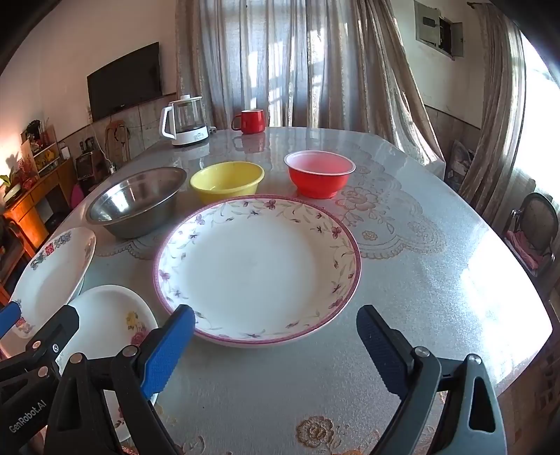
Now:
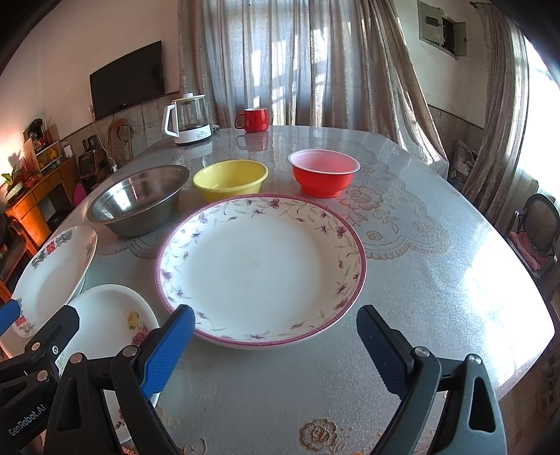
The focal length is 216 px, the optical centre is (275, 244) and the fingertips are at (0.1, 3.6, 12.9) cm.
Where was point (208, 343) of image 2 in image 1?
[207, 342]
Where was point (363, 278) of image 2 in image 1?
[358, 277]
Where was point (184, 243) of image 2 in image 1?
[182, 244]
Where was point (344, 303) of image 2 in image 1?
[339, 302]
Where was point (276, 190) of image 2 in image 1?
[272, 191]
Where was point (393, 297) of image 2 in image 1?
[388, 296]
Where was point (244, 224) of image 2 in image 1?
[240, 225]
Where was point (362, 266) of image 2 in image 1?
[357, 266]
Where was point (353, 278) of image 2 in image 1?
[348, 277]
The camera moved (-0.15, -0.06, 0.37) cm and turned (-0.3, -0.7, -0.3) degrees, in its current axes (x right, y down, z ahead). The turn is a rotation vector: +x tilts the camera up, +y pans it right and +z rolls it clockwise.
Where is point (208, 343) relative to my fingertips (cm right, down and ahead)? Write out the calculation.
Match in image 1: (207, 342)
Lens distortion: too large to triangulate
Estimated depth ≈ 16.0 cm
Right of the camera ≈ -5.5 cm
Down from the camera ≈ 8.3 cm
Offset = (right, down, depth) - fingertips = (-5.5, 8.3, 16.0) - (0.1, 3.6, 12.9) = (-5.6, 4.7, 3.1) cm
If I closed now, would that point be between the fingertips? no
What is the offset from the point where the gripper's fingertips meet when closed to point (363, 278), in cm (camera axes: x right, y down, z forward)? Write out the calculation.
Match in image 1: (358, 277)
Lens distortion: small
With the camera's turn undone = (358, 277) rotated by (0.3, 0.7, 0.3) degrees = (361, 276)
Shift in x = 361 - 363 = -2 px, too small to triangulate
Estimated depth ≈ 17.2 cm
Right of the camera ≈ 7.6 cm
Down from the camera ≈ 3.0 cm
Offset = (right, down, depth) - fingertips = (7.6, 3.0, 17.2) - (0.1, 3.6, 12.9) = (7.5, -0.6, 4.3) cm
If I closed now, would that point be between the fingertips? no
